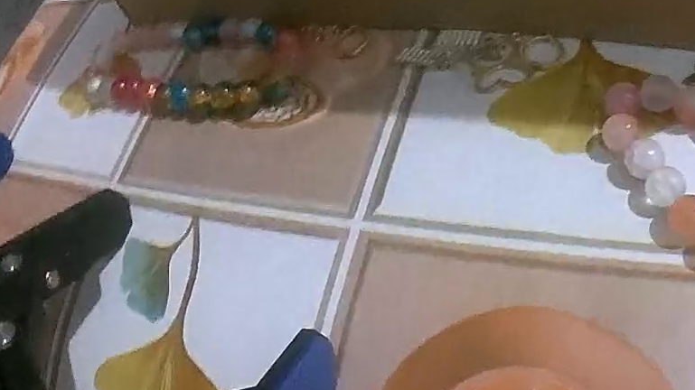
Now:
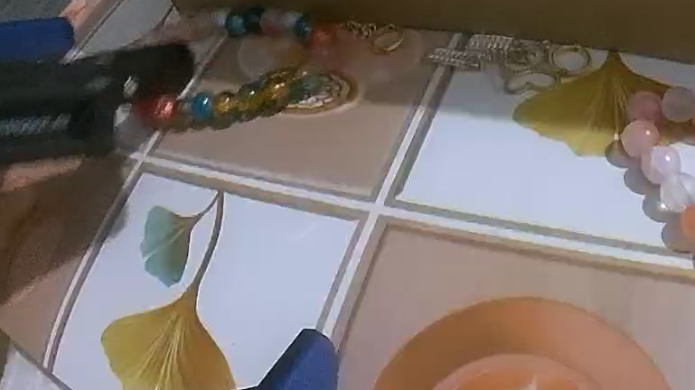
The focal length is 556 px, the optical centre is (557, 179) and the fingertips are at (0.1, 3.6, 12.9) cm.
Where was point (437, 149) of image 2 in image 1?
[413, 156]
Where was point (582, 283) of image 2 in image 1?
[573, 287]
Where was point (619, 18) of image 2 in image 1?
[592, 6]
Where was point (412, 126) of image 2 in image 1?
[385, 134]
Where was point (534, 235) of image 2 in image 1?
[520, 241]
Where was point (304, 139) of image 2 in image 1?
[274, 155]
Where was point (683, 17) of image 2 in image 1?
[659, 1]
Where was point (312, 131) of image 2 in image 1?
[282, 146]
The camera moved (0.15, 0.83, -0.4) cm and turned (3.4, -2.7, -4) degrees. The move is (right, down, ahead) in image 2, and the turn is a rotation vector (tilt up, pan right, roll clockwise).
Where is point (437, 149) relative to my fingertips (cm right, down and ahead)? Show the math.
Same point in image 1: (413, 156)
Lens distortion: small
Without the rotation = (413, 156) rotated by (-3.4, 2.7, 4) degrees = (442, 180)
Parallax in y = 180 - 149 = 31 px
Pixels from centre = 180 - 179 = 1 px
Depth = (focal length · move down - pixels from centre · move ahead) / parallax = (556 · 0.83 - 1 · (-0.4)) / 31 = (461.48 - (-0.4)) / 31 = 461.88 / 31 = 14.9 cm
Right of the camera = (x - centre x) · depth / focal length = (437 - 557) · 14.9 / 556 = -3.2 cm
Down from the camera = (y - centre y) · depth / focal length = (149 - 179) · 14.9 / 556 = -0.8 cm
From the fingertips = (right, down, depth) - fingertips = (-3.2, -0.8, 14.9) - (0.1, 3.6, 12.9) = (-3.3, -4.4, 2.0) cm
If I closed now, would that point be between the fingertips? no
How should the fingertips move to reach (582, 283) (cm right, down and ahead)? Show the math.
Same point in image 1: (573, 287)
Lens distortion: small
Without the rotation = (573, 287) rotated by (-3.4, 2.7, 4) degrees = (591, 324)
Parallax in y = 324 - 283 = 41 px
Pixels from centre = 324 - 179 = 145 px
Depth = (focal length · move down - pixels from centre · move ahead) / parallax = (556 · 0.83 - 145 · (-0.4)) / 41 = (461.48 - (-58)) / 41 = 519.48 / 41 = 12.7 cm
Right of the camera = (x - centre x) · depth / focal length = (582 - 557) · 12.7 / 556 = 0.6 cm
Down from the camera = (y - centre y) · depth / focal length = (283 - 179) · 12.7 / 556 = 2.4 cm
From the fingertips = (right, down, depth) - fingertips = (0.6, 2.4, 12.7) - (0.1, 3.6, 12.9) = (0.5, -1.2, -0.2) cm
If I closed now, would that point be between the fingertips? maybe
